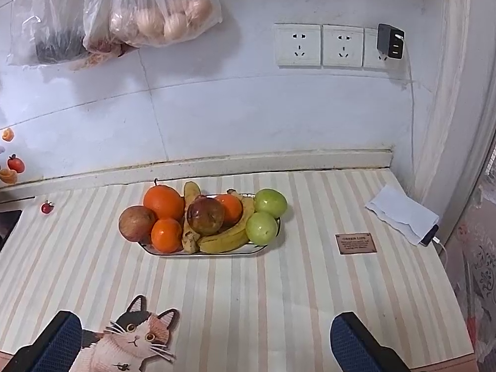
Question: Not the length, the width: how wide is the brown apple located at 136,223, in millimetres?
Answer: About 62 millimetres

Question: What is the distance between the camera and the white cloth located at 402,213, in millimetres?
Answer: About 525 millimetres

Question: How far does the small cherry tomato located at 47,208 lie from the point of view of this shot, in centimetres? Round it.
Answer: About 73 centimetres

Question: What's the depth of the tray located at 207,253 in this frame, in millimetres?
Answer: About 533 millimetres

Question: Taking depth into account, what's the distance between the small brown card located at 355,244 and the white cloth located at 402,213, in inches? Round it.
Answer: About 5 inches

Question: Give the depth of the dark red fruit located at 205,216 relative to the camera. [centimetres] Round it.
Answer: About 51 centimetres

